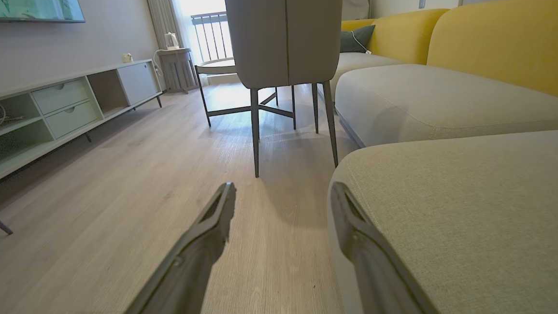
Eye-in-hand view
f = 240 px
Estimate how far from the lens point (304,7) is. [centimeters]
It's roughly 78.7 centimeters from the lens.
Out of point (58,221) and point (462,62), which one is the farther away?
The more distant is point (462,62).
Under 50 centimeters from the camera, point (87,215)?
Nope.
